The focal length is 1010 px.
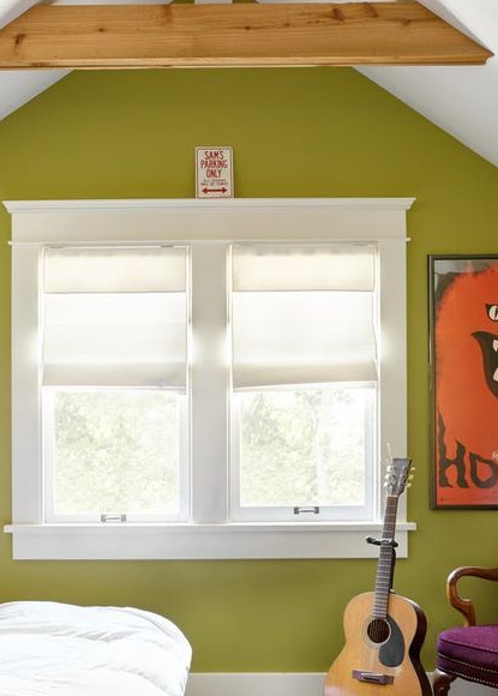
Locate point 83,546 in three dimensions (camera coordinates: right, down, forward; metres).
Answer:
(-0.72, 0.86, 4.33)

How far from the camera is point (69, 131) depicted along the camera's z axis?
4499mm

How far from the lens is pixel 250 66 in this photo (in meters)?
3.94

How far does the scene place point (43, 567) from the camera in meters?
4.36

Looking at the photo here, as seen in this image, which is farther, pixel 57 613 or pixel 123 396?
pixel 123 396

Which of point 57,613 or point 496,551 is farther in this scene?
point 496,551

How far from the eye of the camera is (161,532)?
433 cm

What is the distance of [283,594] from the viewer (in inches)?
172

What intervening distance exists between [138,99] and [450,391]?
1900 mm

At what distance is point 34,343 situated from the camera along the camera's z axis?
440cm

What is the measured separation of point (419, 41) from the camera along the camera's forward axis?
3729 mm

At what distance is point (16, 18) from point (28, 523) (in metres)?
2.07

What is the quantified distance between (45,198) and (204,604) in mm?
1920

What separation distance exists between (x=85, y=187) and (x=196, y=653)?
210 centimetres

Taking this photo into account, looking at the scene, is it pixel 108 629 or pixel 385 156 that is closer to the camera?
pixel 108 629

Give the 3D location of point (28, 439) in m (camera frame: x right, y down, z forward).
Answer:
(-0.96, 0.40, 4.37)

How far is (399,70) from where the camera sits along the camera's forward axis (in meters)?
4.28

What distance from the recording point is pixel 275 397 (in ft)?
14.7

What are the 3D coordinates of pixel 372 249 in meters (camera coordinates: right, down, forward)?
(0.55, -0.44, 4.51)

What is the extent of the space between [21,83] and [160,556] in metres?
2.10

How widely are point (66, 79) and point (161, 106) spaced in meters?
0.44
